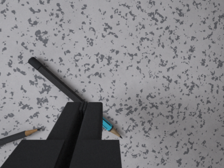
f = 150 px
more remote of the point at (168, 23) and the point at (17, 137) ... point at (168, 23)
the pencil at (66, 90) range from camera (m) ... 0.18
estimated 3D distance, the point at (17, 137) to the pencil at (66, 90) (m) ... 0.08
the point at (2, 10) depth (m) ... 0.17
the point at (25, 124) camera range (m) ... 0.18
